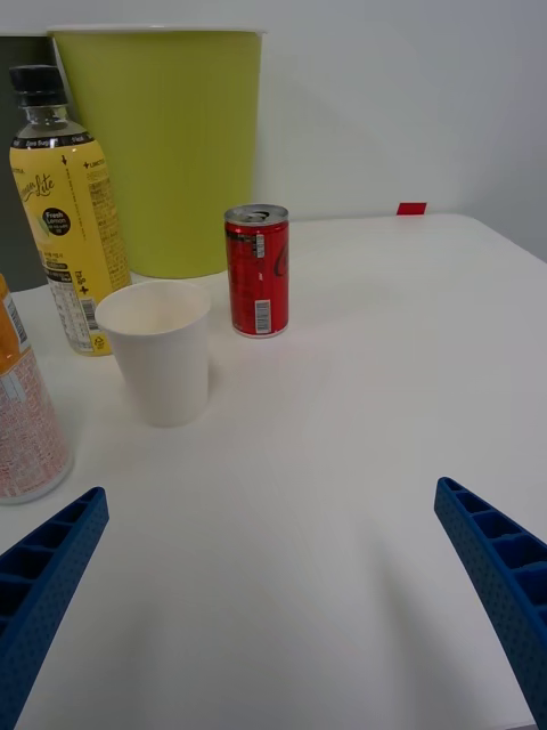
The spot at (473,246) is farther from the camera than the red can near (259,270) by 21.0 cm.
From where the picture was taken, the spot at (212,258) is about 50.3 cm away.
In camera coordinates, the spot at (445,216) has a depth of 67.1 cm.
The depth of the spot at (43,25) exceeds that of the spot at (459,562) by 26.8 cm.
